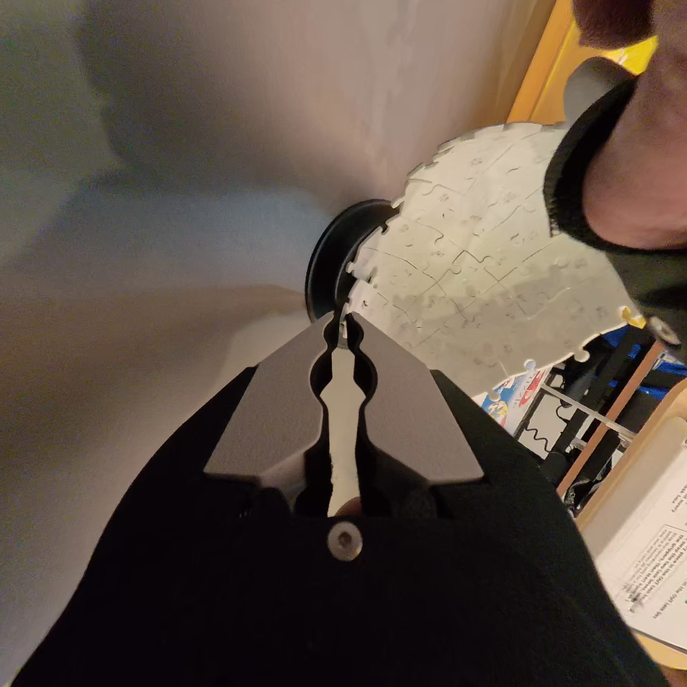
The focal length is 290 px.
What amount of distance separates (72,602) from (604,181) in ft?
0.341

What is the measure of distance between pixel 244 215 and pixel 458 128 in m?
0.145

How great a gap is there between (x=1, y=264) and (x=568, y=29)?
286 millimetres

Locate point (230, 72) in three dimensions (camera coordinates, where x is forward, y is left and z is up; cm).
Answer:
(9.9, 3.9, 9.3)

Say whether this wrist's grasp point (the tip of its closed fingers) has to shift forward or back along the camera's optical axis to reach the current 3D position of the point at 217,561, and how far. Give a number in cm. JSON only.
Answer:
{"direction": "back", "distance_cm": 10.6}

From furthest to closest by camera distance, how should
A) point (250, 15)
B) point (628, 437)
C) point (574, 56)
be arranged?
point (628, 437), point (574, 56), point (250, 15)

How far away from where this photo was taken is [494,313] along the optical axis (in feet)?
0.567

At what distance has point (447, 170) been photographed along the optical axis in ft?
0.400

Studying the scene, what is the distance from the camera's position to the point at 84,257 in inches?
3.77

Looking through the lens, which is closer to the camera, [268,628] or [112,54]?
[268,628]

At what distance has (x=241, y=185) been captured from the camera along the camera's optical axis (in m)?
0.116

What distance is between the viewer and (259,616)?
0.136 ft

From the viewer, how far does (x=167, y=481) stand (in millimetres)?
62

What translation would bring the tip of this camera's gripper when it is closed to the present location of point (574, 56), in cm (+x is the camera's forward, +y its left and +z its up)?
(1.1, -13.0, 14.7)

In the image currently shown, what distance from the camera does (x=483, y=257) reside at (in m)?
0.164

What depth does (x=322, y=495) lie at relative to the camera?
231 mm

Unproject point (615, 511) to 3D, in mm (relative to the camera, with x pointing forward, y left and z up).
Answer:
(292, -276, -170)

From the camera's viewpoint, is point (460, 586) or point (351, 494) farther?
point (351, 494)

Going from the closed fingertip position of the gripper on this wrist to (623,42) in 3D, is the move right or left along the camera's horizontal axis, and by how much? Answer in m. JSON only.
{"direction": "right", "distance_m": 0.051}

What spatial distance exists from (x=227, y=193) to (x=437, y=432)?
0.115m

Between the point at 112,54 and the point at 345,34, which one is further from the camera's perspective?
the point at 345,34

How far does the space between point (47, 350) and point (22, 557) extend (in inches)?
3.80

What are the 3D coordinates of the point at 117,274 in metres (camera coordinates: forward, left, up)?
(0.103, 0.081, 0.025)

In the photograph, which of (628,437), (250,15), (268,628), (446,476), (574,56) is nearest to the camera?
(268,628)

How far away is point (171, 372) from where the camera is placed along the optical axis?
129 mm

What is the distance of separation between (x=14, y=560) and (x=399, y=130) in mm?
262

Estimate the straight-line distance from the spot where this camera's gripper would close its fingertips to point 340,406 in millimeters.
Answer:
89
